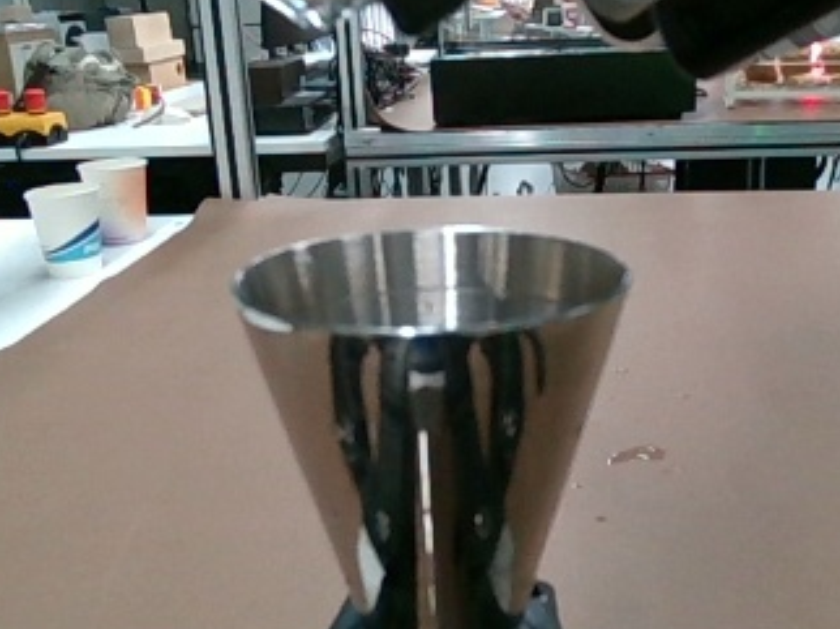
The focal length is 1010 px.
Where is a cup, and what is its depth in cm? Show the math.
Location: (63, 210)
Opposite edges: (38, 232), (100, 227)
Apparent size = √((100 − 38)² + (232 − 227)²) = 62 px
Actual size ≈ 5.8 cm
Depth = focal length × actual size ÷ apparent size = 1010 × 5.8 ÷ 62 = 94.5 cm
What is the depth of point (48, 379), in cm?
71.2
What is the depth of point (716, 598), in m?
0.434
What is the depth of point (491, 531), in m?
0.120
